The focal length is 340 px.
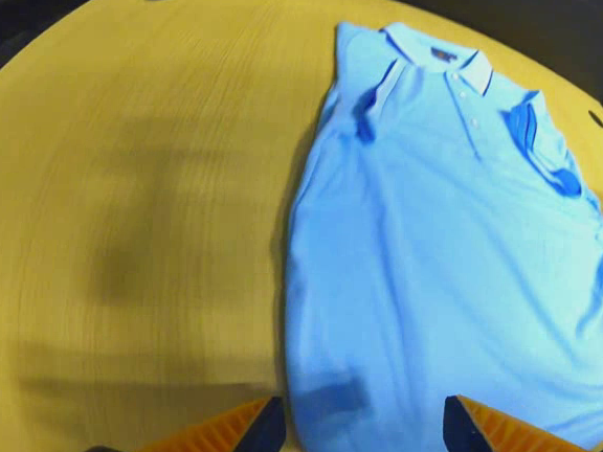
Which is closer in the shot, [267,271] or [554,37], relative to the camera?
[267,271]

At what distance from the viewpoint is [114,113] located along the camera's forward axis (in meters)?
0.214

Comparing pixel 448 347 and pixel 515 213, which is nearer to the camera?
pixel 448 347

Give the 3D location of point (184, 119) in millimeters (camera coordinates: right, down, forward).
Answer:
(-87, -86, 222)

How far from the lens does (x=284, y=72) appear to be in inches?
10.64

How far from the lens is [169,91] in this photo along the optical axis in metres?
0.235

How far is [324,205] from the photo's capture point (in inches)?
8.07

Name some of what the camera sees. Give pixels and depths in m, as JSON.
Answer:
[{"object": "yellow wood-grain table", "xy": [97, 268], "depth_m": 0.162}, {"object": "plain light blue shirt", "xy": [450, 291], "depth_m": 0.196}]

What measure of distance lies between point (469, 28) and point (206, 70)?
507 millimetres

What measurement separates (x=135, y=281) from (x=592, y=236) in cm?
41.4

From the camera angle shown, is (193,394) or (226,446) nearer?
(226,446)

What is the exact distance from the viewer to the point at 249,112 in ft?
0.778

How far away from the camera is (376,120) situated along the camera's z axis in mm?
246

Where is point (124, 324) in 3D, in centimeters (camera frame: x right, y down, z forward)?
(-9.5, 5.3, 15.1)

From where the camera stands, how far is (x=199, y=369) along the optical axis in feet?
0.490

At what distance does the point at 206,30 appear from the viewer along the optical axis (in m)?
0.290

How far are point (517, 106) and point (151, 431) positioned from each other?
467mm

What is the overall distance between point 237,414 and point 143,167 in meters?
0.167
